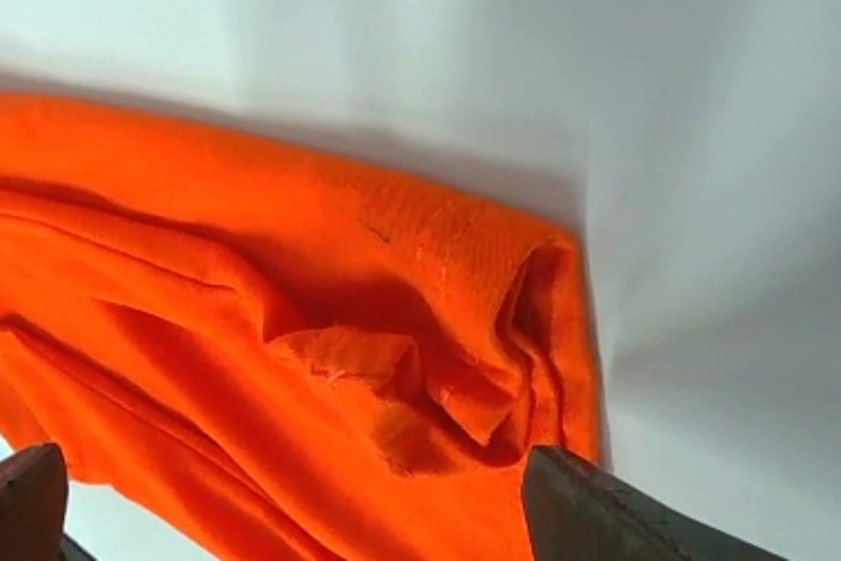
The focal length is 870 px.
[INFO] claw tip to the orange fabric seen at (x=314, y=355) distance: 4.4 centimeters
